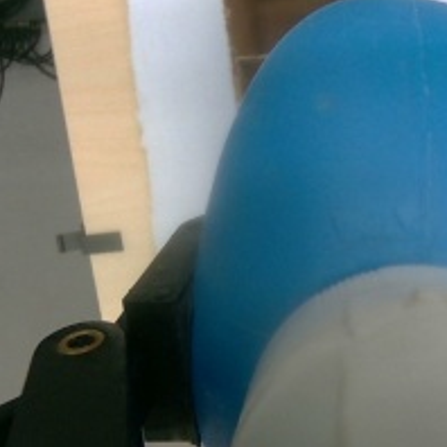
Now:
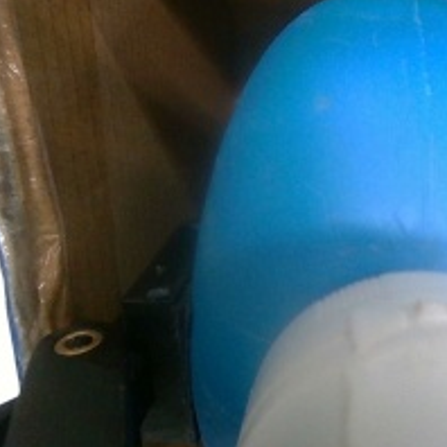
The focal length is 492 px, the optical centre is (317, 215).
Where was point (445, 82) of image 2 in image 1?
moved
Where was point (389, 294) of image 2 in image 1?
moved
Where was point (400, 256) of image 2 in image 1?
moved
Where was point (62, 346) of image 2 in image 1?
on the gripper
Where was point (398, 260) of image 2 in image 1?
moved
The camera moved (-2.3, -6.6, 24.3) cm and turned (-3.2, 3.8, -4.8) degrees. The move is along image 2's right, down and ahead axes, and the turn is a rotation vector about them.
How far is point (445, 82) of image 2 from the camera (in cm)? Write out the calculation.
In image 1: it moved, so can't triangulate
Estimated depth ≈ 7.0 cm
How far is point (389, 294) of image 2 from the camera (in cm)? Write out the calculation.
In image 1: it moved, so can't triangulate
Estimated depth ≈ 6.1 cm
